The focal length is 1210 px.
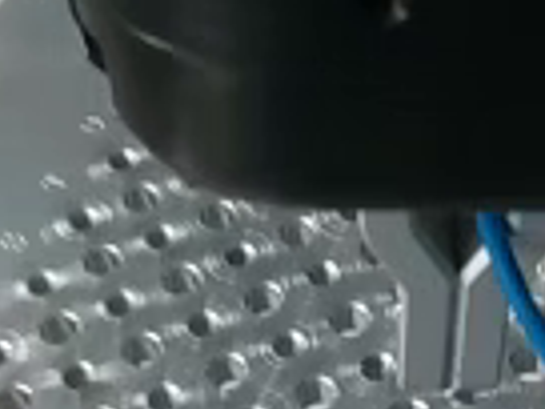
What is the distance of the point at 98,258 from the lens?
0.925ft

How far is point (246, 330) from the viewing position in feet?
0.854

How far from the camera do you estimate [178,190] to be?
293 mm

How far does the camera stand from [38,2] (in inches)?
13.71

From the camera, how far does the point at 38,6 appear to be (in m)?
0.346

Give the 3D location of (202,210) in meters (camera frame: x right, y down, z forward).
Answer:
(-0.016, 0.001, 0.286)

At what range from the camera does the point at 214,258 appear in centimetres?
27.5

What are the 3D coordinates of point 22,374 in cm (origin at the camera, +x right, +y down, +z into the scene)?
(-5.3, 3.6, 26.1)

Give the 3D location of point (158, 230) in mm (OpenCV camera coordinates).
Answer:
(-26, 6, 284)

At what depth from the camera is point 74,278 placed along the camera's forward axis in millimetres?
277

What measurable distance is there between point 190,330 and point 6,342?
0.040 metres

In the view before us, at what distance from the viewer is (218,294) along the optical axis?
0.268m

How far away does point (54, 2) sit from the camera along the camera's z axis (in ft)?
1.139

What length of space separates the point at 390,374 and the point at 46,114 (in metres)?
0.121
